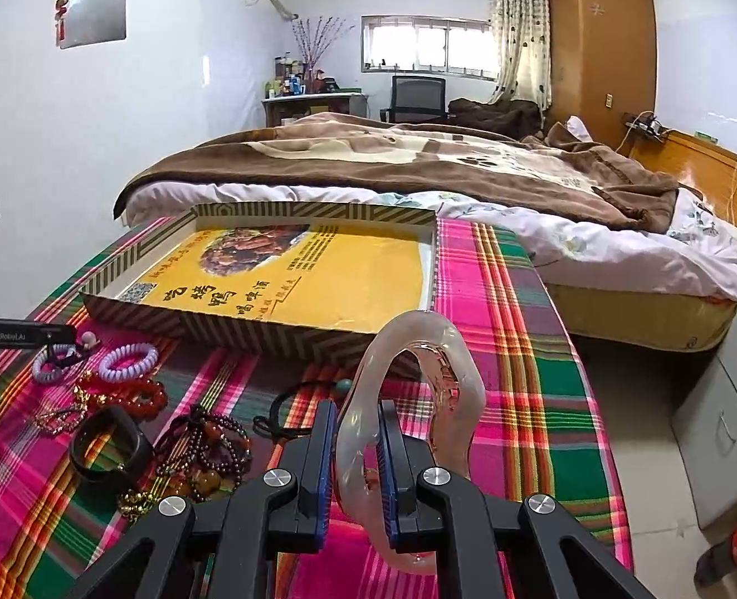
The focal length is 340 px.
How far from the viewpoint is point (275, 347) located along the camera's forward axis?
223mm

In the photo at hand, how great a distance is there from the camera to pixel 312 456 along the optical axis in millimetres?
81

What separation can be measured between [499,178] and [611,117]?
1.458 metres

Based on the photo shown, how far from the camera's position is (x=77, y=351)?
22.1 centimetres

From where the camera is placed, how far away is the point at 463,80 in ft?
7.587

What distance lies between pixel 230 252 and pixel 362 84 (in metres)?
2.778

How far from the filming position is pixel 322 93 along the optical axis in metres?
2.468

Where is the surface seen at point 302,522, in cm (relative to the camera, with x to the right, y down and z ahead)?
(-1.4, 4.8, 6.1)

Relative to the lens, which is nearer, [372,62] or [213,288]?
[213,288]

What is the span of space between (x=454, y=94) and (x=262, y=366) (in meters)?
2.859

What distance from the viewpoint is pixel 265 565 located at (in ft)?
0.151

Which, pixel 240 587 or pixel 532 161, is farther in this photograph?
pixel 532 161

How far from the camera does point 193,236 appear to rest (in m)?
0.419

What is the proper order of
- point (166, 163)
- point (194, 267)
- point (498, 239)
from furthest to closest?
1. point (166, 163)
2. point (498, 239)
3. point (194, 267)

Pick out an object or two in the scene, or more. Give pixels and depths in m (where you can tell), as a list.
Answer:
- translucent pinkish bangle (426, 375)
- bed (410, 174): 0.854 m

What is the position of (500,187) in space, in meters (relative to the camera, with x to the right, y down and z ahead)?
(0.352, -0.302, 0.834)

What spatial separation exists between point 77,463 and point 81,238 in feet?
4.942

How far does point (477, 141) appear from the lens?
155.8 centimetres
